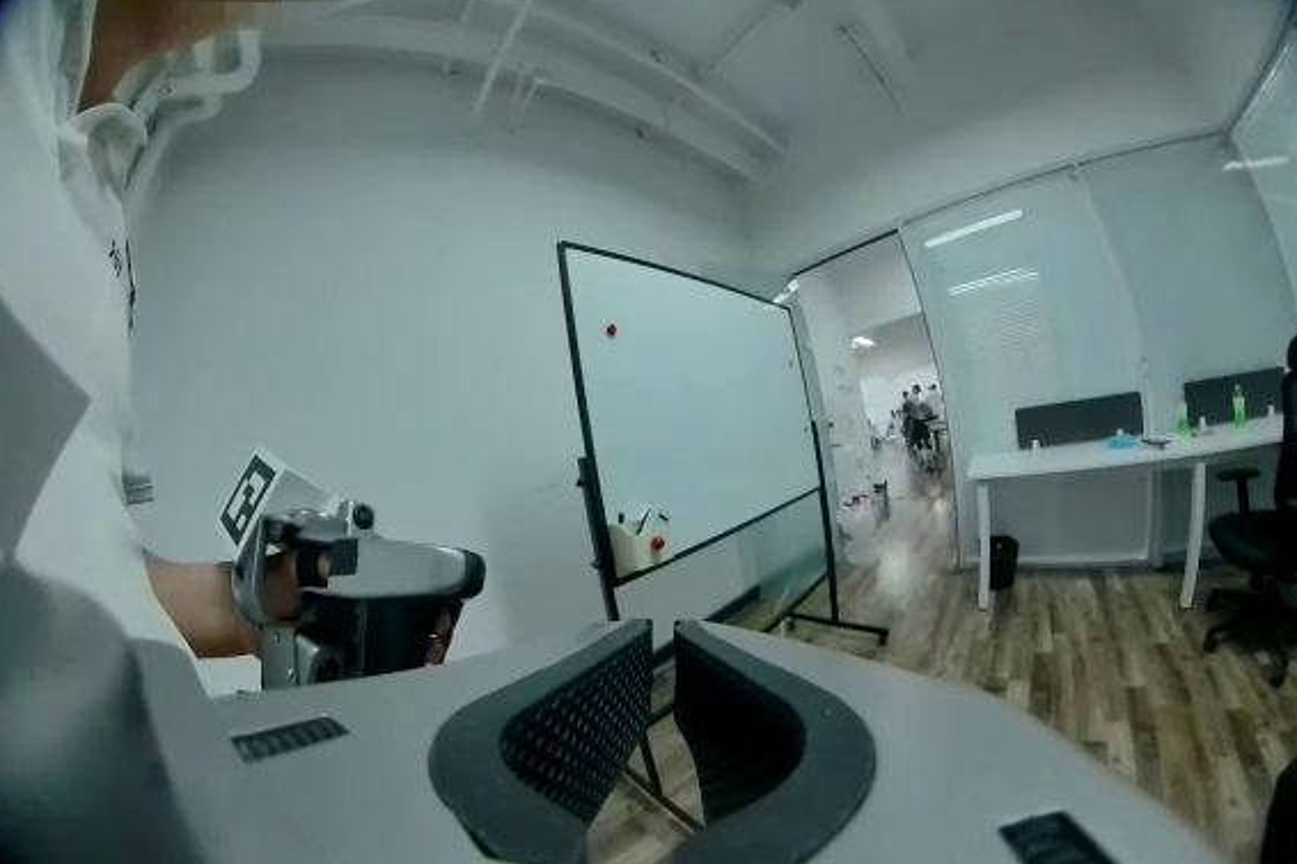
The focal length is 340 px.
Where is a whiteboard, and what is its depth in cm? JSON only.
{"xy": [695, 404], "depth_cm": 109.0}
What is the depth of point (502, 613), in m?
1.26
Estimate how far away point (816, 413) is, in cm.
252.3
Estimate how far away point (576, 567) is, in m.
1.50
